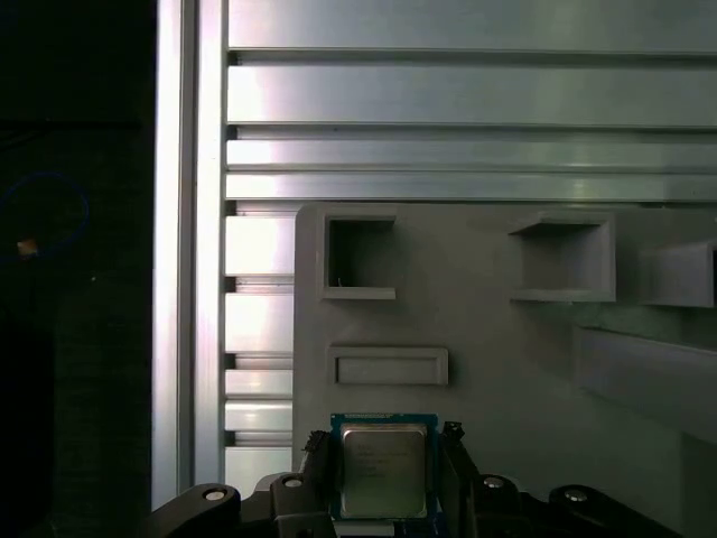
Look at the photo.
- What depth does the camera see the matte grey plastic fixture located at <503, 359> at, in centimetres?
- 22.4 cm
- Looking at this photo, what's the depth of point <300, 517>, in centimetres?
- 8.9 cm
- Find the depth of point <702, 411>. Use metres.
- 0.144 m
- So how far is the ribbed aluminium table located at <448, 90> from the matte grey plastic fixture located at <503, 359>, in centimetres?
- 14.3 cm
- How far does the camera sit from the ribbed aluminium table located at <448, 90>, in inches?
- 9.2 in
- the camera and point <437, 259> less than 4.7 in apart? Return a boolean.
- false
